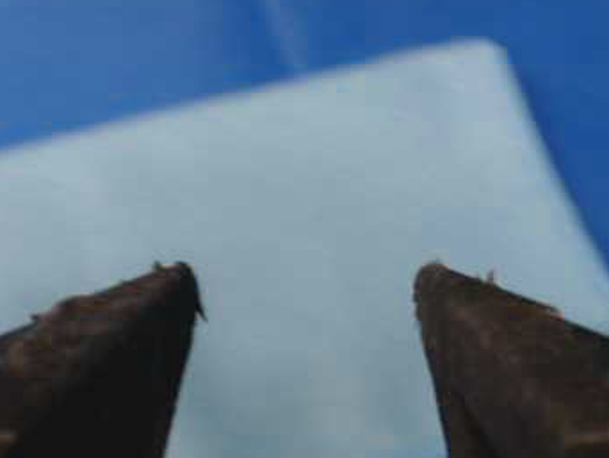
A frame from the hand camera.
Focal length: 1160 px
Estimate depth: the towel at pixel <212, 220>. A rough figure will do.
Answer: 37 cm
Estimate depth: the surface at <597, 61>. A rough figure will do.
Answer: 42 cm
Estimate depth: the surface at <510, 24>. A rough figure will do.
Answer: 43 cm
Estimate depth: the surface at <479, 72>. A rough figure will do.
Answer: 41 cm
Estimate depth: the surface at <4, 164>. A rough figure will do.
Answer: 36 cm
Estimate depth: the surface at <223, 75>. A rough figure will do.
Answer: 42 cm
